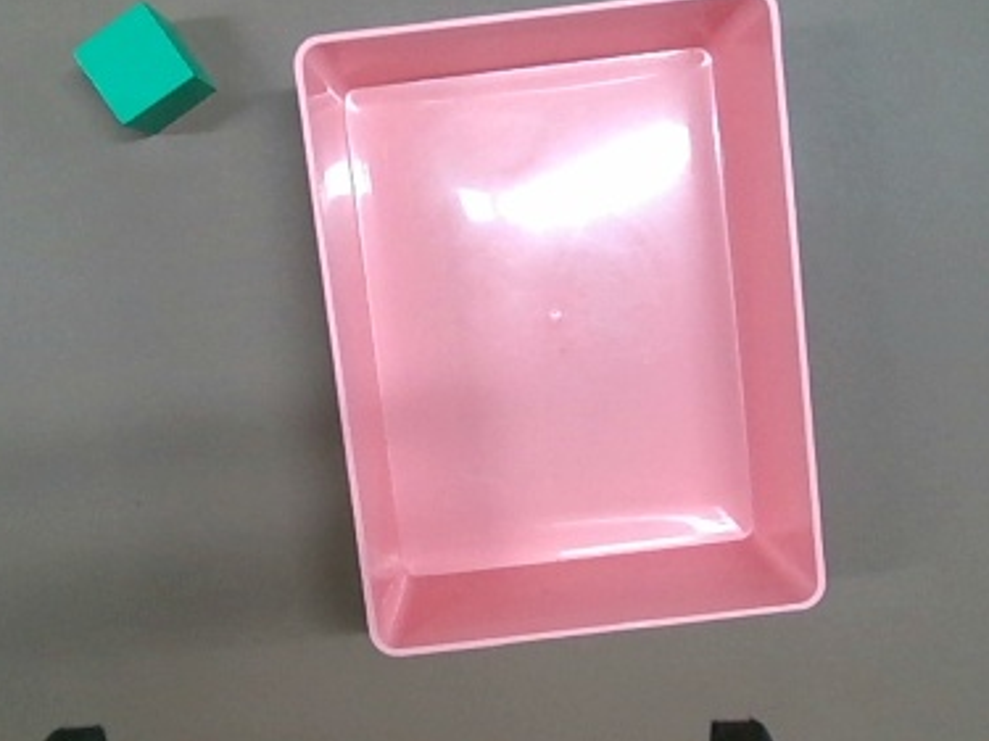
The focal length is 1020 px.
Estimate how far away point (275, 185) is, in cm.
60.0
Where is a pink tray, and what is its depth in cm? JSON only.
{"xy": [557, 193], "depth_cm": 59.8}
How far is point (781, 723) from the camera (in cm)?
63.8
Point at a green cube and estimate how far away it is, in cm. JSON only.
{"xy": [146, 75], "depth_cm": 54.5}
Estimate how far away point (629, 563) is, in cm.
61.2
